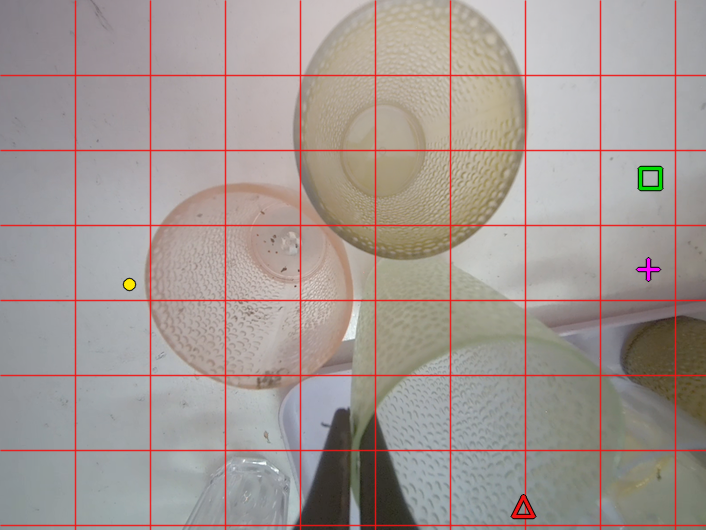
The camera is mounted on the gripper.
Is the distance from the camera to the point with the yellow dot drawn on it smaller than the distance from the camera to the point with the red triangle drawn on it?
Nope
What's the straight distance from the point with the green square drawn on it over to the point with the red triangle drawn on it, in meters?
Around 0.185 meters
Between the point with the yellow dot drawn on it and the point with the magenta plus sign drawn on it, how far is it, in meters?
Around 0.328 meters
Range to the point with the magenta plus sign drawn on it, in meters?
Around 0.191 meters
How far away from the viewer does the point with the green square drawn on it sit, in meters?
Around 0.174 meters
